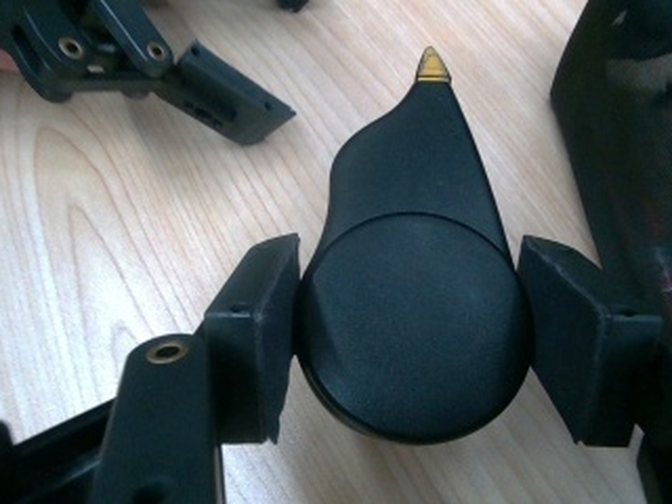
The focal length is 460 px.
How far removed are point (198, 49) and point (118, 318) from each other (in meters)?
0.086

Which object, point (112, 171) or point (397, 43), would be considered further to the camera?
point (397, 43)

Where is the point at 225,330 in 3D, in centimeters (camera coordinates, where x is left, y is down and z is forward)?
(1.6, 1.2, 6.8)

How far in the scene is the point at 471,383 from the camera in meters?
0.074

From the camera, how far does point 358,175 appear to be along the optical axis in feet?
0.299

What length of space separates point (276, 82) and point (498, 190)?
0.098 metres

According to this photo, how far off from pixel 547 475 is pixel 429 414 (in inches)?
3.02

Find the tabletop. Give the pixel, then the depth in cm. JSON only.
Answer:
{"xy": [53, 211], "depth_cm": 16.2}

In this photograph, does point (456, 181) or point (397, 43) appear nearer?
point (456, 181)

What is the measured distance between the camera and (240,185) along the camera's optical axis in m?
0.166

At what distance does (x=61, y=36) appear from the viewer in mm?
117

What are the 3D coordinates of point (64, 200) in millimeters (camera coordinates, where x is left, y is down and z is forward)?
(95, -18, 164)

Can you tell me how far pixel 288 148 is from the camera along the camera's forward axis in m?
0.173

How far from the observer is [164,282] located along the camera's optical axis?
0.150 meters

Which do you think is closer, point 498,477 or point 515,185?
point 498,477

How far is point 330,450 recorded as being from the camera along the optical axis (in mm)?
129

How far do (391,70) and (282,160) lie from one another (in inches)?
2.48

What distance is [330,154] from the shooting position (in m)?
0.171
